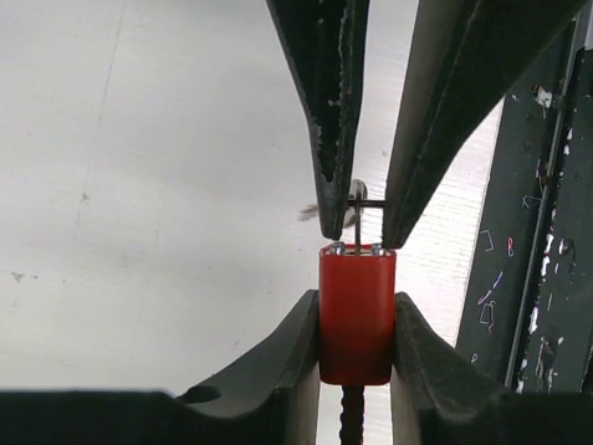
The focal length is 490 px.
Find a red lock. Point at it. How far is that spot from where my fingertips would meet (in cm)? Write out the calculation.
Where the fingertips would meet: pixel (354, 301), depth ~ 14.9 cm
Red lock: pixel (357, 282), depth ~ 11.0 cm
Ahead = object depth - fingertip depth = 11.0 - 14.9 = -3.9 cm
Right of the fingertips ~ 0.2 cm
Down from the fingertips ~ -0.9 cm
Straight-line distance = sqrt(ahead**2 + right**2 + down**2) = sqrt((-3.9)**2 + 0.2**2 + (-0.9)**2) = 4.0 cm
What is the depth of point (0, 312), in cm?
28.4
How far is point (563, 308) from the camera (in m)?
0.304
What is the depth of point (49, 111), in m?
0.286
